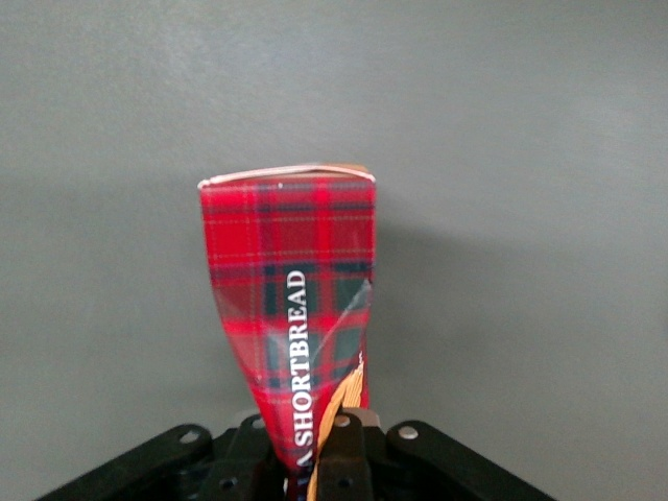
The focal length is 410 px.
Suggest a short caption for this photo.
Gripper squeezing a tartan shortbread box
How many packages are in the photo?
There is one package.
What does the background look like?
The background is a plain, smooth grey surface.
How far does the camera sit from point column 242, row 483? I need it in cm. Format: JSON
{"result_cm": 8.5}
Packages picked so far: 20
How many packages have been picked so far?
So far, 20 packages have been picked.
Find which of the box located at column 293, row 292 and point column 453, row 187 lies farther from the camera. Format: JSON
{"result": "point column 453, row 187"}
